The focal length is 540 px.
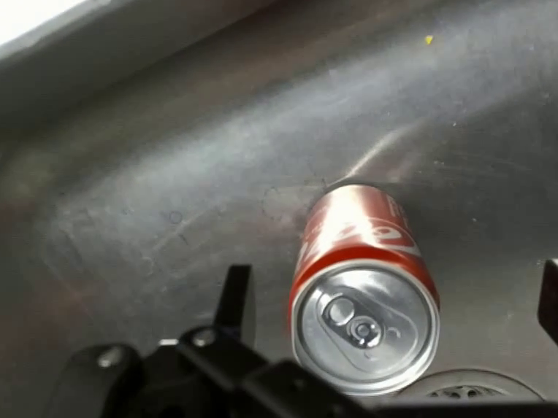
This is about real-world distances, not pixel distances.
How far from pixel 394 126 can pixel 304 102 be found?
0.047 metres

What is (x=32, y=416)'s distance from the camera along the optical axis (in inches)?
9.95

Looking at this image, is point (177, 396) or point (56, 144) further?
point (56, 144)

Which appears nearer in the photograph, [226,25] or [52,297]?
[226,25]

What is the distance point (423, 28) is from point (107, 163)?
0.174 m

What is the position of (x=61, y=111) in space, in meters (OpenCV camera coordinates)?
(-0.108, -0.048, 0.272)

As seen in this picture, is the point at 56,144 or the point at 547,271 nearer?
the point at 547,271

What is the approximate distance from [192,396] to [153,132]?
0.192 metres

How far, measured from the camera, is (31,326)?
0.909ft

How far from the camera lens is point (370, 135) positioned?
0.890 feet

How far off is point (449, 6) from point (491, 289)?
0.146 meters

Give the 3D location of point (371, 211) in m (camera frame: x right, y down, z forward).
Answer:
(0.038, 0.001, 0.218)

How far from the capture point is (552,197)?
10.55 inches

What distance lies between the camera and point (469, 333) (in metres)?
0.292

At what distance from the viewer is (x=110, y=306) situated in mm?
308

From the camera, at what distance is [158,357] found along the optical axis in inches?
4.62

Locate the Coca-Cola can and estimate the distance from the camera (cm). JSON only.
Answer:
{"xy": [366, 286], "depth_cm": 16.9}

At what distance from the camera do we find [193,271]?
0.301 meters
